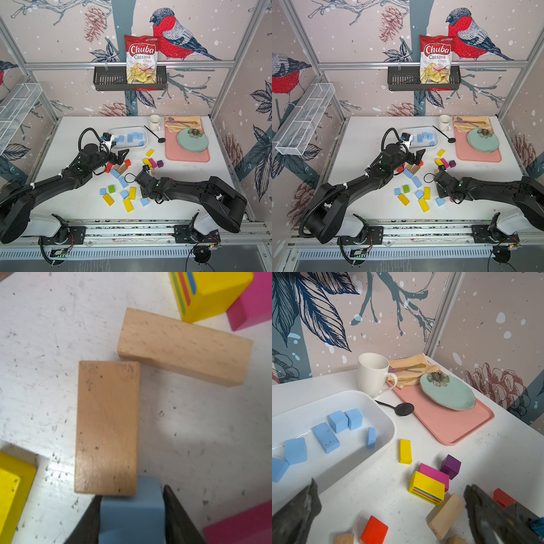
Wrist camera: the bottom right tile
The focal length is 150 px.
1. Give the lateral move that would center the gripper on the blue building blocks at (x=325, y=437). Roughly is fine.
Left: 131 mm.
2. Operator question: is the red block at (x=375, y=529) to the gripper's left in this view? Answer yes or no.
Yes.
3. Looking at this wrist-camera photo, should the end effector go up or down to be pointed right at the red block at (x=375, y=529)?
Down.
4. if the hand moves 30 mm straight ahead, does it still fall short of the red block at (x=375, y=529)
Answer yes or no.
Yes.
